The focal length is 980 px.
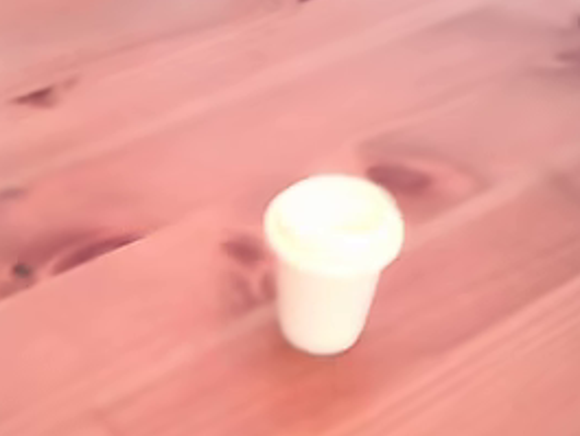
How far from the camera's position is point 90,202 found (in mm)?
328

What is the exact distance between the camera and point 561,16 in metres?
0.452

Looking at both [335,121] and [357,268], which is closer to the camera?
[357,268]

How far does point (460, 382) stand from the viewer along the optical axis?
0.277 meters

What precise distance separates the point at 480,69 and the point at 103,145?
15.9 centimetres

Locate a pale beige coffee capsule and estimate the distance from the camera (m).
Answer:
[331,264], 0.254 m

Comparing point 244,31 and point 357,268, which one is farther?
point 244,31

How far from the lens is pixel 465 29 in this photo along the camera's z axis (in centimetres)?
43.7

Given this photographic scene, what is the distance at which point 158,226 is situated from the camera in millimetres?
320

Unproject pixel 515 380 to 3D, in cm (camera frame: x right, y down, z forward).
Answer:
(6.4, 4.6, 28.0)

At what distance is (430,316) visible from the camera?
0.975ft

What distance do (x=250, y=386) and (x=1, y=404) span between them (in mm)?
68

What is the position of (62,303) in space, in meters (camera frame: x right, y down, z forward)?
(-0.067, 0.025, 0.289)

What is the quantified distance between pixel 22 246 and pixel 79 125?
68 millimetres

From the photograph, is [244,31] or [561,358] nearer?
[561,358]

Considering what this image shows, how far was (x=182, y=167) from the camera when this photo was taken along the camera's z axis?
13.65 inches

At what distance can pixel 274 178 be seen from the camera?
0.345 m

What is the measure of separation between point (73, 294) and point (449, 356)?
113mm
